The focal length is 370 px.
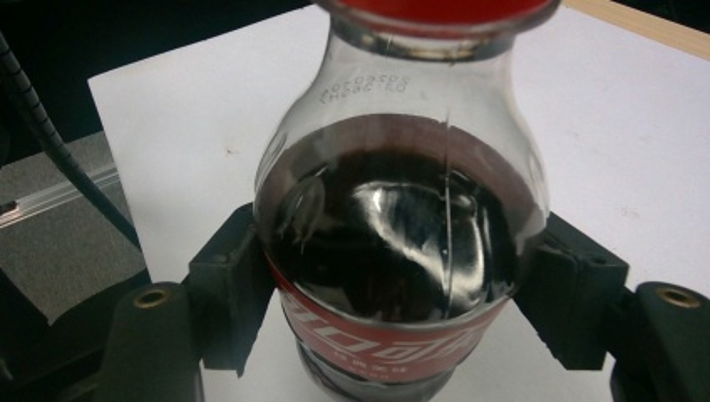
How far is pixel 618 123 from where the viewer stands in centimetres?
28.4

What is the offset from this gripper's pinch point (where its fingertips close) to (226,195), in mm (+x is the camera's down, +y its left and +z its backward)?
(-11, 102, -153)

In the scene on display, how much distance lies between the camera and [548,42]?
14.31 inches

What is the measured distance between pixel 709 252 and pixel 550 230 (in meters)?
0.203

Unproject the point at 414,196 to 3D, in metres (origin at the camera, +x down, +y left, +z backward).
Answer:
(-0.001, -0.011, -0.067)

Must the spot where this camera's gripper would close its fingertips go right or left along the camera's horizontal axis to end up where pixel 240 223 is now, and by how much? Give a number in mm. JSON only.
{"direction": "left", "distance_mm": 37}

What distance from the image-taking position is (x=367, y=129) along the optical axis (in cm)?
6.7

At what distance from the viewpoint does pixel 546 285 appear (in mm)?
85

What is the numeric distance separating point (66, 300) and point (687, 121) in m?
1.189

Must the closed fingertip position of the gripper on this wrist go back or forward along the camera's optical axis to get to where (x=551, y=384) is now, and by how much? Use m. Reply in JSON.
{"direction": "forward", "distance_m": 0.062}

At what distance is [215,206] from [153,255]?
0.050 meters

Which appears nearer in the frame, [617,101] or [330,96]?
[330,96]

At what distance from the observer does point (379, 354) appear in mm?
78

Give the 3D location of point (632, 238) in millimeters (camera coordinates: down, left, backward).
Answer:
(23, -169, -220)

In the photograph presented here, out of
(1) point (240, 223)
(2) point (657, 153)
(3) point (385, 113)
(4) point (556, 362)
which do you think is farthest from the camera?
(2) point (657, 153)

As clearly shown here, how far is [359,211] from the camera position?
0.223ft

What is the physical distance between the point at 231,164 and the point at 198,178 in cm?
2.7

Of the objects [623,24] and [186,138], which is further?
[623,24]

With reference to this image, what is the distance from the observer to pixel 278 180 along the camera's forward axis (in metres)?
0.078

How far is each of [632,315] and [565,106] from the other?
0.282m

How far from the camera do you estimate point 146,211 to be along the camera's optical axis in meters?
0.260

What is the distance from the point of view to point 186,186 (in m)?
0.272

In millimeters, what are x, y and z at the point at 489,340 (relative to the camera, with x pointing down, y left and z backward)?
(73, -70, -189)

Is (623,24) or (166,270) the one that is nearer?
(166,270)

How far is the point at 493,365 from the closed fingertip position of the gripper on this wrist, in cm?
11.9

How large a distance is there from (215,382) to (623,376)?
180 mm

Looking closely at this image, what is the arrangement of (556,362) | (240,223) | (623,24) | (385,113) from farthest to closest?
1. (623,24)
2. (556,362)
3. (240,223)
4. (385,113)
